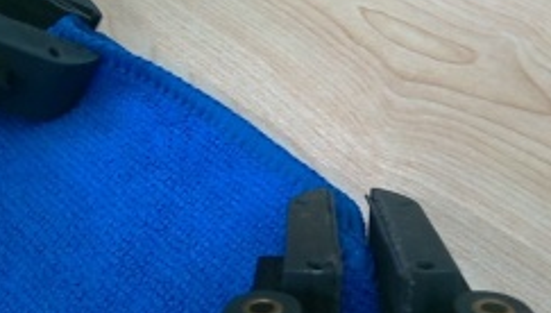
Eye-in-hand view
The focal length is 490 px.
Prompt: need distance the cloth @ (352, 225) to the spot at (456, 230)
Options: 1.3 in | 2.4 in
Response: 1.3 in

Prompt: Tell me if the cloth @ (352, 225) is nearer to the camera than 6 in.
Options: Yes | No
Response: Yes

Prompt: Next: the spot at (304, 71) or the spot at (411, 271), which is closer to the camera?
Options: the spot at (411, 271) | the spot at (304, 71)
Response: the spot at (411, 271)

Prompt: Find the distance between the spot at (221, 289) and the camera.
Options: 3.6 in | 6.0 in
Response: 3.6 in

Prompt: So which is further, the spot at (363, 3) or the spot at (477, 139)?
Options: the spot at (363, 3) | the spot at (477, 139)
Response: the spot at (363, 3)

